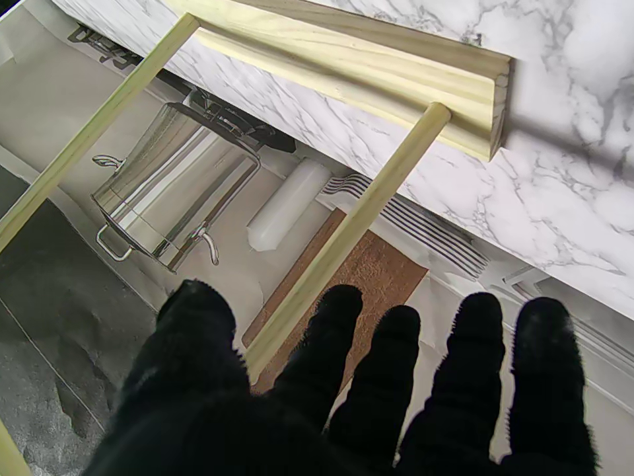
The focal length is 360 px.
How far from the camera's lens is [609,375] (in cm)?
37.8

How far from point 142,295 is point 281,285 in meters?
0.23

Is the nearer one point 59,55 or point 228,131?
point 228,131

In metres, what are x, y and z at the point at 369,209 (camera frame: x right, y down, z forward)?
(0.033, -0.017, 0.220)

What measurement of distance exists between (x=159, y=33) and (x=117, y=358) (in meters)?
0.47

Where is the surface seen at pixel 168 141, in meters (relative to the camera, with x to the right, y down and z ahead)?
(-0.278, -0.181, 0.711)

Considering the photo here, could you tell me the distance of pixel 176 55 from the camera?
1.916ft

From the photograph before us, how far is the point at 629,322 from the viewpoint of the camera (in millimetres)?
377

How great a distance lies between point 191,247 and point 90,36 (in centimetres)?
60.0

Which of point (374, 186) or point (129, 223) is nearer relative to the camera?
point (374, 186)

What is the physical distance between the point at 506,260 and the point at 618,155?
26.4cm

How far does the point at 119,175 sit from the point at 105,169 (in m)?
0.04

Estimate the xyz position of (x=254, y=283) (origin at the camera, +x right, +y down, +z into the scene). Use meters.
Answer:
(-0.091, 0.067, 0.538)

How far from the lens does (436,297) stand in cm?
45.5

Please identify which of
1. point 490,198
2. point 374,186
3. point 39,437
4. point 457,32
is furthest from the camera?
point 39,437

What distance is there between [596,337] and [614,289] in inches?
4.71

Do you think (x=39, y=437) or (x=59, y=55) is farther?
(x=59, y=55)

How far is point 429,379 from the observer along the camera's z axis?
429 millimetres

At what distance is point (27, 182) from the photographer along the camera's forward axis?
2.421 feet

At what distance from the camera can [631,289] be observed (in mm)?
287

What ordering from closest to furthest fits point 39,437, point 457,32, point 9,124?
point 457,32
point 39,437
point 9,124

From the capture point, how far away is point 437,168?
1.093ft

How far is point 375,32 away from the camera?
21.0 cm
